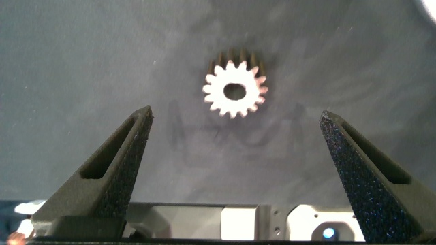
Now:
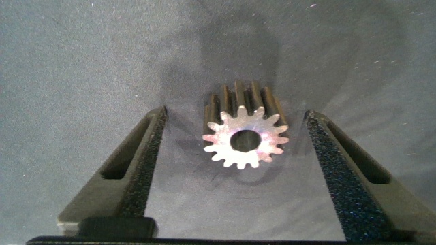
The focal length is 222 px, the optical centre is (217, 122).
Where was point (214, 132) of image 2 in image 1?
[210, 84]
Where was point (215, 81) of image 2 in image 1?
[215, 49]
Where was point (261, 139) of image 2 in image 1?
[247, 89]
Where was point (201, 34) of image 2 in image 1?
[203, 12]
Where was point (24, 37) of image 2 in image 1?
[76, 18]
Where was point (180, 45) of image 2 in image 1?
[188, 21]
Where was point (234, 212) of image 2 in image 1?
[235, 170]
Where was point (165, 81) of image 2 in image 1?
[177, 50]
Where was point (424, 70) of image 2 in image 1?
[379, 37]
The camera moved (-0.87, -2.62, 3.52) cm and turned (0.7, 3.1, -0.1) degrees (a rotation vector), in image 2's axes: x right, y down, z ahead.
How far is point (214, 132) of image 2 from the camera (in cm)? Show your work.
Same point in image 1: (210, 84)
Lens distortion: small
With the camera's turn undone = (210, 84) rotated by (-0.7, -3.1, 0.1) degrees = (198, 87)
Disparity in y = 87 - 132 = -45 px
Pixels from centre = 87 - 122 = -35 px
Depth = (focal length · move down - pixels from centre · move ahead) / disparity = (222 · (-2.62) - (-35) · 3.52) / (-45) = (-581.64 - (-123.2)) / (-45) = -458.44 / (-45) = 10.2 cm
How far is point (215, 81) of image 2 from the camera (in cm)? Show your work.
Same point in image 1: (215, 49)
Lens distortion: small
With the camera's turn undone = (215, 49) rotated by (-0.7, -3.1, 0.1) degrees = (203, 52)
Disparity in y = 52 - 81 = -29 px
Pixels from centre = 52 - 122 = -70 px
Depth = (focal length · move down - pixels from centre · move ahead) / disparity = (222 · (-2.62) - (-70) · 3.52) / (-29) = (-581.64 - (-246.4)) / (-29) = -335.24 / (-29) = 11.6 cm
